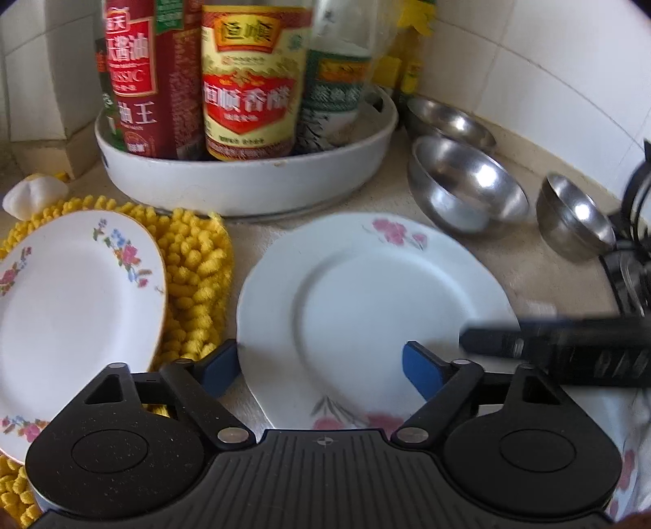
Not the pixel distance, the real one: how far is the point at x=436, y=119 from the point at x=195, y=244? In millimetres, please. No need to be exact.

Approximately 313 mm.

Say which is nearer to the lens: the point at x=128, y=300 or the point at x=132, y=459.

The point at x=132, y=459.

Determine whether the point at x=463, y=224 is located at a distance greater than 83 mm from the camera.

Yep.

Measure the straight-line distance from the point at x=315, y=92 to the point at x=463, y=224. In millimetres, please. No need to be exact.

Approximately 142 mm.

